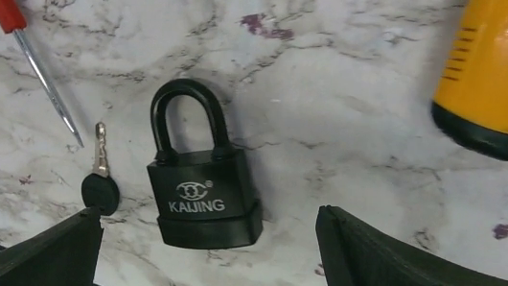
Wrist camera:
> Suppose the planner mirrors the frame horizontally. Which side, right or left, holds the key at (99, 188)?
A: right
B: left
A
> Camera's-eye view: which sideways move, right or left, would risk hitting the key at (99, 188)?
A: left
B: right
A
